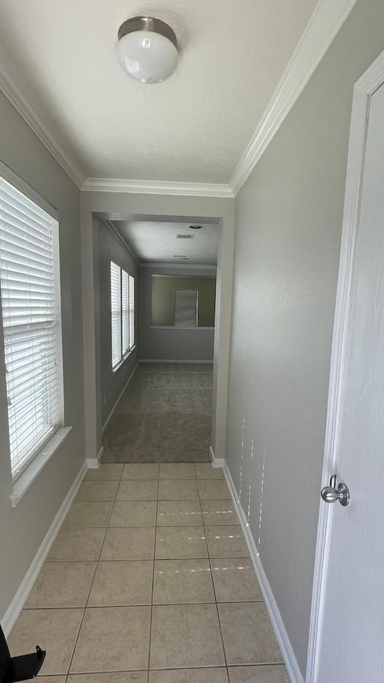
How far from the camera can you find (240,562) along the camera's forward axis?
6.66ft

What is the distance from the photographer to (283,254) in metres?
1.67

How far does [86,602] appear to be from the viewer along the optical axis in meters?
1.72

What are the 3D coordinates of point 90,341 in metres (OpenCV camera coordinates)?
(-0.86, 0.00, 3.09)

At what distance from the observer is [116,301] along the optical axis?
522 centimetres

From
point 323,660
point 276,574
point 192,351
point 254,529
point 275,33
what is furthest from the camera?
point 192,351

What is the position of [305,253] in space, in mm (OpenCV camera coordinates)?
(434, -329, 1396)

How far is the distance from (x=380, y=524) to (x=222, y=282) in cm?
245

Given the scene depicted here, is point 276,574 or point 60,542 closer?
point 276,574

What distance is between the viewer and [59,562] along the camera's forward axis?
6.57 ft

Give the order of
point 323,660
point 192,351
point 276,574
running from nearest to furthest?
point 323,660 → point 276,574 → point 192,351

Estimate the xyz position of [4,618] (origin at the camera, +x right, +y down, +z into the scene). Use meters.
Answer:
(-0.82, 1.22, 1.53)

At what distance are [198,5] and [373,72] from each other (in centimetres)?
64

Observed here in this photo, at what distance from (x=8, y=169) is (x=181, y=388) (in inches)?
203

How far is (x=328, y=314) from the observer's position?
118cm

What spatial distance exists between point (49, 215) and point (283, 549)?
219cm

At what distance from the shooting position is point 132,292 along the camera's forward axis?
7.24 metres

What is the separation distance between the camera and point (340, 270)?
1.08 m

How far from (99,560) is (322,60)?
2.54m

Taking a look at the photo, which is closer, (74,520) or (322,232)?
(322,232)

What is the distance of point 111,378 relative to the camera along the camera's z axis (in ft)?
15.1

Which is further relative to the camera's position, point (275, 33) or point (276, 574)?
point (276, 574)

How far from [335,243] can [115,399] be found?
14.0 ft
